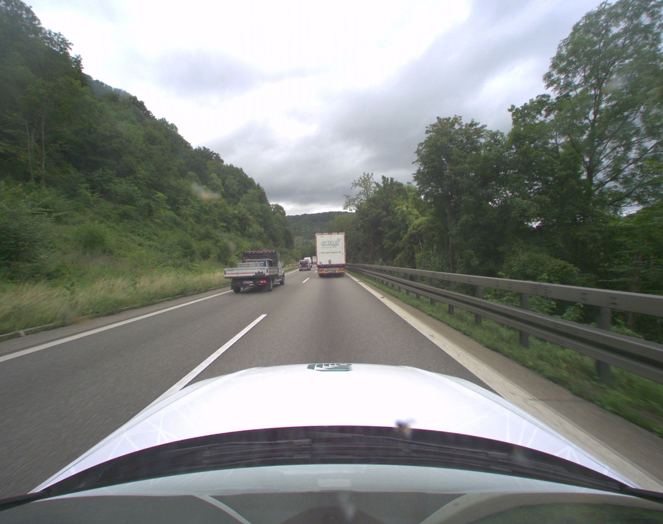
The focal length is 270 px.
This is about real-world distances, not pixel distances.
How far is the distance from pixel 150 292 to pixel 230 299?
2957mm

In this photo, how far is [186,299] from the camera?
12.1 m

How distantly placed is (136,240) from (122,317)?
41421 millimetres

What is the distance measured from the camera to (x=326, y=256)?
23.1 meters

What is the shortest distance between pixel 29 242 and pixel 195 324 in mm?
10119

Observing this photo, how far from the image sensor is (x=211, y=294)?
1395cm

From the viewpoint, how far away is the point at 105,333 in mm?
6215

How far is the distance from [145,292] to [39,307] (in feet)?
11.2

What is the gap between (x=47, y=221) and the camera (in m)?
11.8

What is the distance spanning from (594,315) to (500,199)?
1144cm

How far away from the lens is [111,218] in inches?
1929

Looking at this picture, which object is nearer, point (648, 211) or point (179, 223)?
point (648, 211)

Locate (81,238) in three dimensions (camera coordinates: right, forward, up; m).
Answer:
(-21.74, 23.20, 2.02)

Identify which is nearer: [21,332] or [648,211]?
[21,332]

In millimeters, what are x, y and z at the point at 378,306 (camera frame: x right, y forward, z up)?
(1535, 9021, -1447)

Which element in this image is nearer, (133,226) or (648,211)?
(648,211)

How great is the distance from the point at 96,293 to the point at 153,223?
5873 centimetres

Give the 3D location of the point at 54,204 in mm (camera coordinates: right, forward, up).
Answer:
(-35507, 34097, 7261)

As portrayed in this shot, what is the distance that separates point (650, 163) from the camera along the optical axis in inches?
308

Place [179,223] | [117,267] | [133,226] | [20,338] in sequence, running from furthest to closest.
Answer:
[179,223] → [133,226] → [117,267] → [20,338]

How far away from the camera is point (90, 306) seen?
25.9 feet

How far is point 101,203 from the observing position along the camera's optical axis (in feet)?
170

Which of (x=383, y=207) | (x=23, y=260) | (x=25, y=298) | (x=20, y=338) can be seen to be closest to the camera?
(x=20, y=338)
